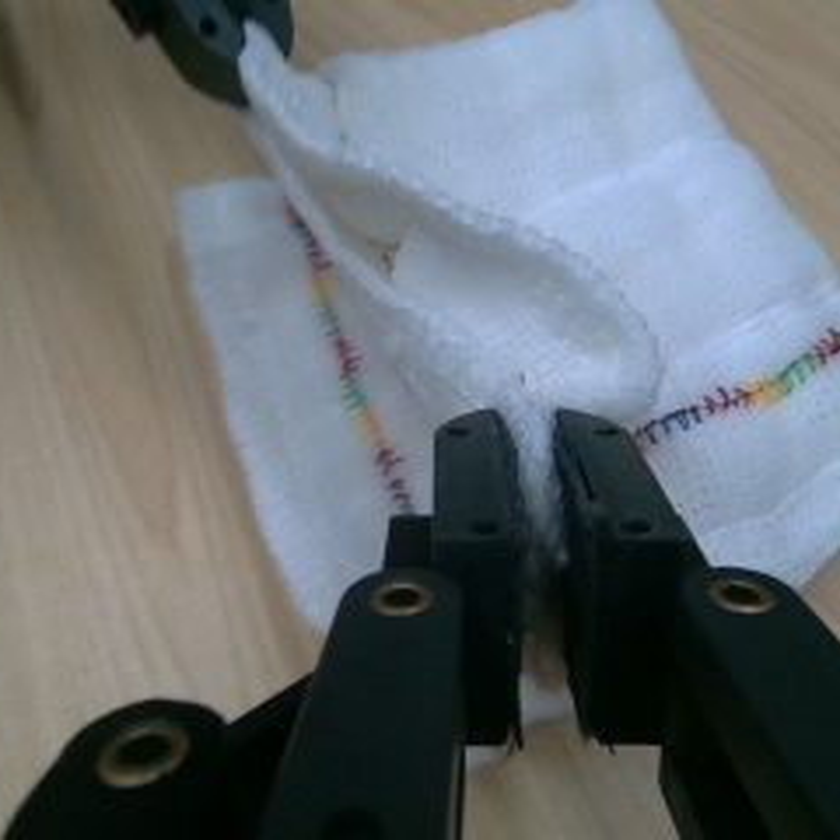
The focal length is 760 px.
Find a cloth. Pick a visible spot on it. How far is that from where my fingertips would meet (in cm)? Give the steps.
Where the fingertips would meet: at (524, 463), depth ≈ 11.2 cm
Cloth: at (484, 166), depth ≈ 15.7 cm
Forward = object depth − fingertip depth = 15.7 − 11.2 = 4.5 cm
Right of the fingertips ≈ -0.5 cm
Down from the fingertips ≈ -5.9 cm
Straight-line distance = √(forward² + right² + down²) = √(4.5² + (-0.5)² + (-5.9)²) = 7.4 cm
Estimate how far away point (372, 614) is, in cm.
6.7
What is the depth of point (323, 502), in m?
0.148
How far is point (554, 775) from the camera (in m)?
0.134
